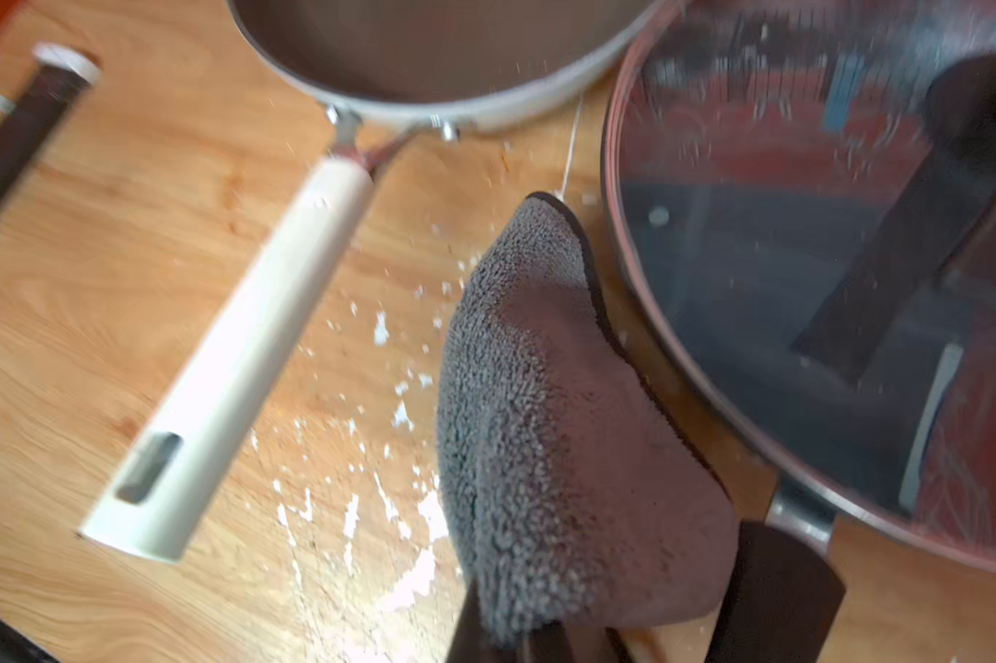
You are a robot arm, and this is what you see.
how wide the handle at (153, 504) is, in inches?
1.3
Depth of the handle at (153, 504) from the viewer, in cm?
17.0
